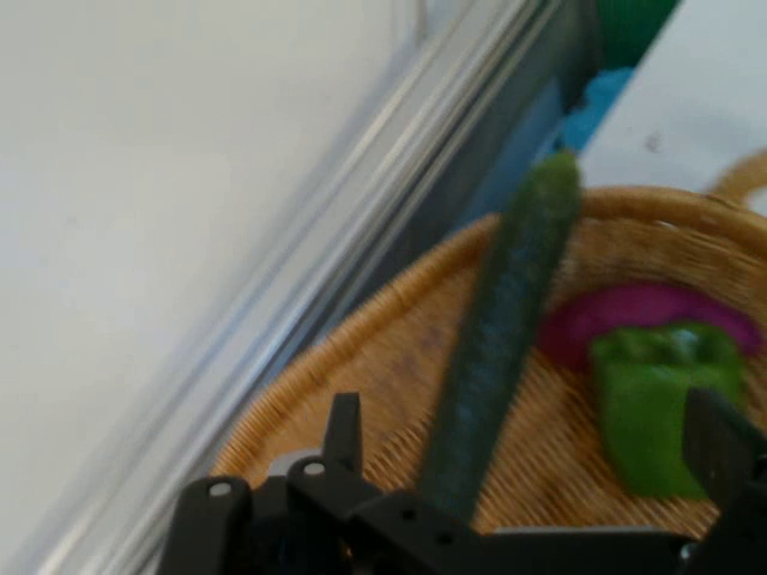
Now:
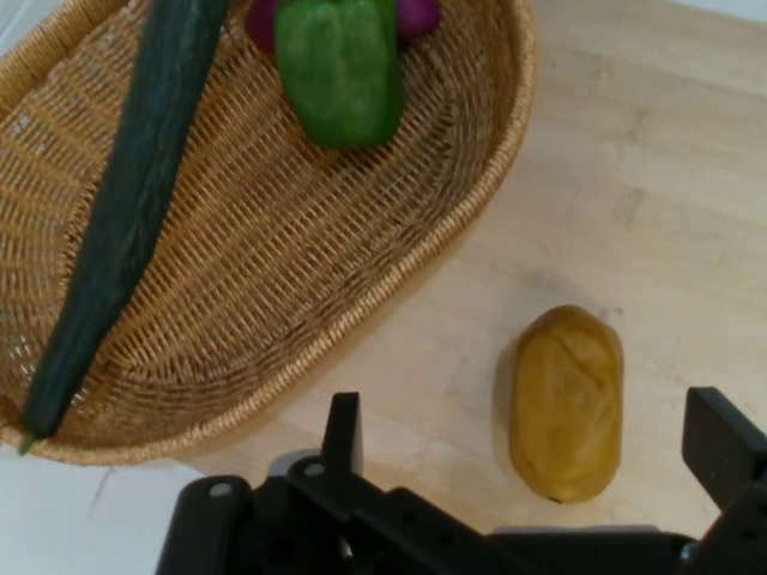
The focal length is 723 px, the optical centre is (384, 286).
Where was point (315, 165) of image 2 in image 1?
[608, 492]
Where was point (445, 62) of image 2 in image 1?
[763, 389]
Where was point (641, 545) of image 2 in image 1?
on the gripper
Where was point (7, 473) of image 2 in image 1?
out of view
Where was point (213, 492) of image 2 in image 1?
on the gripper
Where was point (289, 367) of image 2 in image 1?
out of view
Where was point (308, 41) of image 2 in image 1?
[642, 404]
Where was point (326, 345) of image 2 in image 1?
out of view
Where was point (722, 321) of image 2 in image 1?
out of view
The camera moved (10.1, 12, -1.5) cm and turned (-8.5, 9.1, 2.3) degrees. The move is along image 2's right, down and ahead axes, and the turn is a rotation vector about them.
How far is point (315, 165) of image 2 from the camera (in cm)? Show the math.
In image 1: (608, 492)
Lens distortion: small
Corrected for the turn = (608, 492) rotated by (8.5, -9.1, -2.3) degrees = (488, 368)
Parallax in y = 368 - 165 = 203 px
Pixels from centre = 368 - 286 = 82 px
Depth = (focal length * move down - pixels from centre * move ahead) / parallax = (723 * 12 - 82 * (-1.5)) / 203 = (8676 - (-123)) / 203 = 8799 / 203 = 43.3 cm
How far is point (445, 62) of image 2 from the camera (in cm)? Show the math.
In image 1: (763, 389)
Lens distortion: small
Corrected for the turn = (763, 389) rotated by (8.5, -9.1, -2.3) degrees = (626, 266)
Parallax in y = 266 - 62 = 204 px
Pixels from centre = 266 - 286 = -20 px
Depth = (focal length * move down - pixels from centre * move ahead) / parallax = (723 * 12 - (-20) * (-1.5)) / 204 = (8676 - 30) / 204 = 8646 / 204 = 42.4 cm
